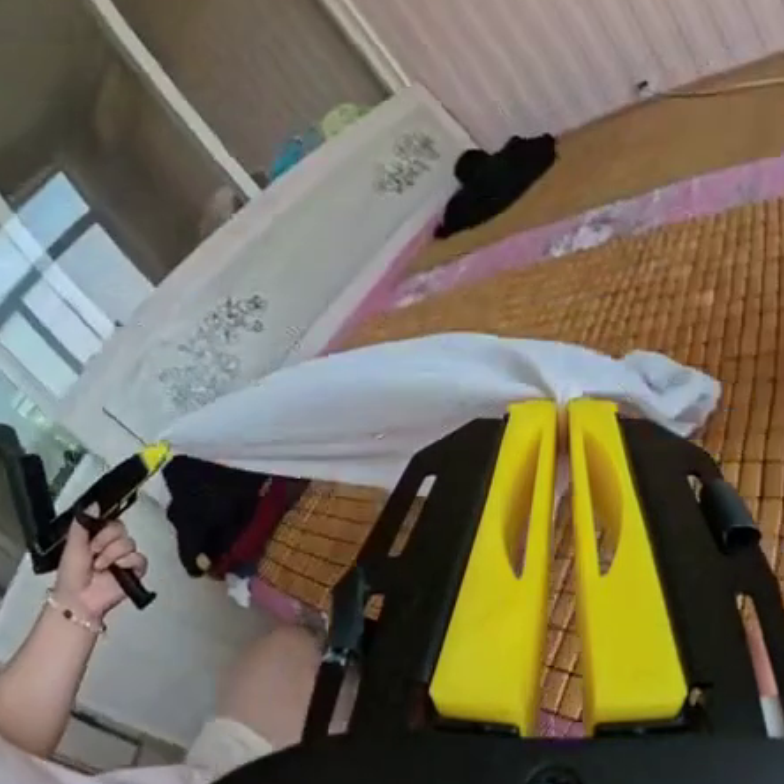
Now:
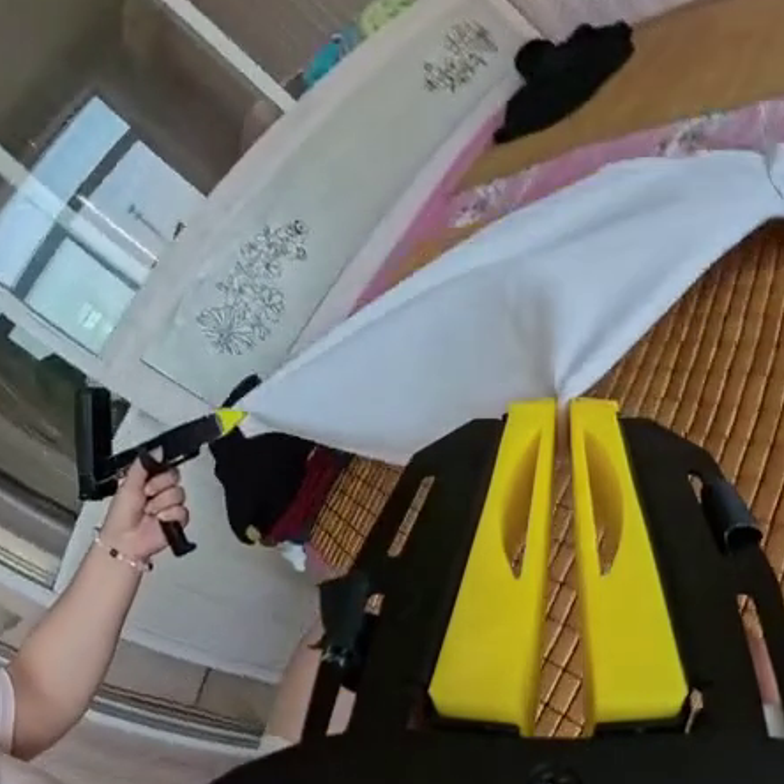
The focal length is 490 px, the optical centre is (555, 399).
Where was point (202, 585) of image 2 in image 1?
[140, 653]
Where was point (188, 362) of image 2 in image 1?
[146, 414]
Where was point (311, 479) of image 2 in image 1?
[263, 511]
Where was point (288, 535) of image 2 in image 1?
[236, 567]
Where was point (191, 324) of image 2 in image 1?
[153, 380]
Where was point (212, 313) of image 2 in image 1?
[173, 372]
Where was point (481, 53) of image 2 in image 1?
[425, 160]
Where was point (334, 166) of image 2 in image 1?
[291, 251]
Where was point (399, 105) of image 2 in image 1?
[351, 201]
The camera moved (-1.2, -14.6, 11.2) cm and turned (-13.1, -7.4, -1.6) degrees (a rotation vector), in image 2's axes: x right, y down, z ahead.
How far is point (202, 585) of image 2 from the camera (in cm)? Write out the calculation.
Same point in image 1: (140, 653)
Lens distortion: too large to triangulate
Depth by eye: about 128.3 cm
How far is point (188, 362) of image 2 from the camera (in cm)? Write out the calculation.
Same point in image 1: (146, 414)
Lens distortion: too large to triangulate
Depth by eye: about 106.7 cm
